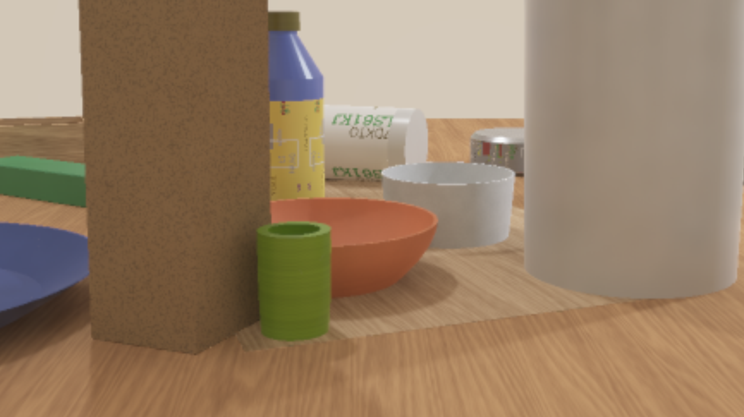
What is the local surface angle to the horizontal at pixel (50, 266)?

31 degrees

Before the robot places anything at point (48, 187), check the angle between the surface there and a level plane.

90 degrees

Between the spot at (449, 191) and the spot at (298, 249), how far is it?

180mm

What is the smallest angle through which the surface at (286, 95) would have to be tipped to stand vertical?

0 degrees

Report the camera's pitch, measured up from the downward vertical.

78 degrees

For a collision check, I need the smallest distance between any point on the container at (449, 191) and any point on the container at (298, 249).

147mm

